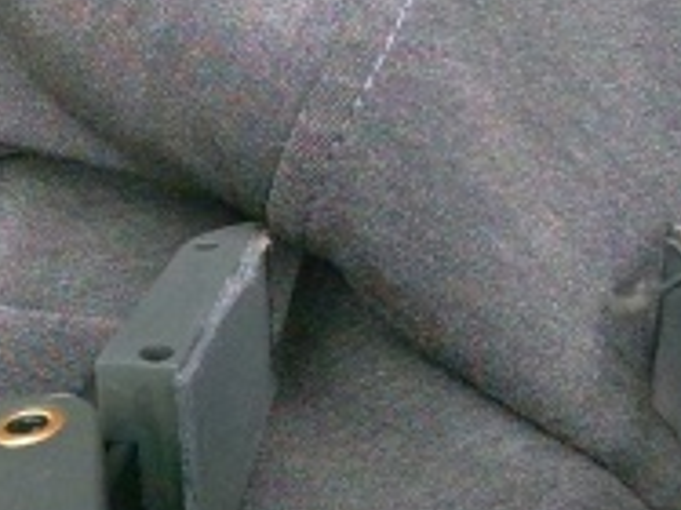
Q: distance between the spot at (274, 256) and the spot at (599, 100)? I need it in centimetres. Answer: As the crow flies, the spot at (274, 256) to the spot at (599, 100) is 4.3 cm.
How far is the spot at (278, 453) to the spot at (100, 187)? I need it in centimetres. Answer: The spot at (100, 187) lies at a distance from the spot at (278, 453) of about 3.9 cm.
Where along the depth axis is the spot at (278, 453), counting from the camera? I need it in centimetres. Answer: The distance between the lens and the spot at (278, 453) is 9.2 cm.
At what distance from the camera does the spot at (653, 56) appear? I need it in centimetres. Answer: In this image, the depth of the spot at (653, 56) is roughly 9.3 cm.
Let me check the distance from the spot at (453, 202) to the spot at (424, 315). I need it in centimetres. Answer: distance from the spot at (453, 202) to the spot at (424, 315) is roughly 1.3 cm
How far does the camera sit from the spot at (100, 187)? I need it in centimetres. Answer: Measured from the camera, the spot at (100, 187) is 9.8 cm away.
From where this photo was taken, how far away is the spot at (599, 100)? I need it in centimetres. Answer: The depth of the spot at (599, 100) is 9.2 cm.
